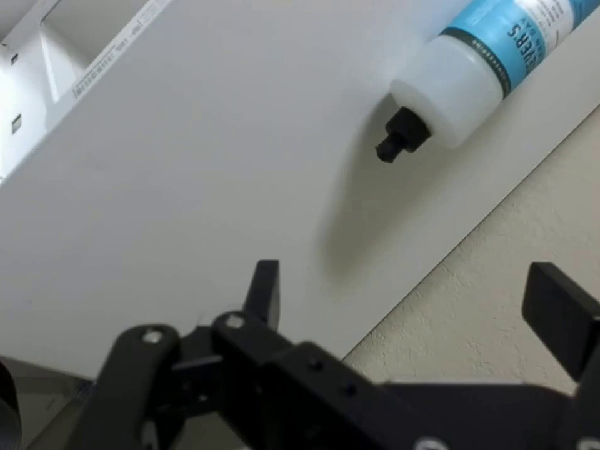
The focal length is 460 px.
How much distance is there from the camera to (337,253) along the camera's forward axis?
1.260 ft

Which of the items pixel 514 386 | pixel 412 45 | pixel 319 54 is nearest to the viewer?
pixel 514 386

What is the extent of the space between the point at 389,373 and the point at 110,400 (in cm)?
39.6

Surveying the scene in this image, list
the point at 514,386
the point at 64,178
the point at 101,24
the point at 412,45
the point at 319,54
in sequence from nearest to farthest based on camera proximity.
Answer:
the point at 514,386 < the point at 64,178 < the point at 319,54 < the point at 412,45 < the point at 101,24

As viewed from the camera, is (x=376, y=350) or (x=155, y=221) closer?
(x=155, y=221)

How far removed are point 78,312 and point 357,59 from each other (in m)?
0.240

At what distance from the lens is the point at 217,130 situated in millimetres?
274

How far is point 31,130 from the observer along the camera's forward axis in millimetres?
255

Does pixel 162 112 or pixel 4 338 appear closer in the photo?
pixel 162 112

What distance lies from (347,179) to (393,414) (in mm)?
279

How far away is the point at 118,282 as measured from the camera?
298 millimetres

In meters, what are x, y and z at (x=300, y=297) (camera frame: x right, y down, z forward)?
(0.001, 0.061, 0.389)

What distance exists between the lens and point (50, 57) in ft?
1.129

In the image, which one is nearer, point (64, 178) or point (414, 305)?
point (64, 178)

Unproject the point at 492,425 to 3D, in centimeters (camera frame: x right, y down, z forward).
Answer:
(3.5, 3.7, 8.2)

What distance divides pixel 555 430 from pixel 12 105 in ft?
1.191

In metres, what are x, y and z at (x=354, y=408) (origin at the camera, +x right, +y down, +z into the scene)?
(0.009, 0.031, 0.078)

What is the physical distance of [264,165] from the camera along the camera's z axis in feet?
0.994

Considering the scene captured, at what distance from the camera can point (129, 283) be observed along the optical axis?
0.994 ft

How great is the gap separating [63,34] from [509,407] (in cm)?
47.4

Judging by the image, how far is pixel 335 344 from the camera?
452 mm

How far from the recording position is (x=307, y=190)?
0.332 m

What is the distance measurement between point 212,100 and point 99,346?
0.613ft
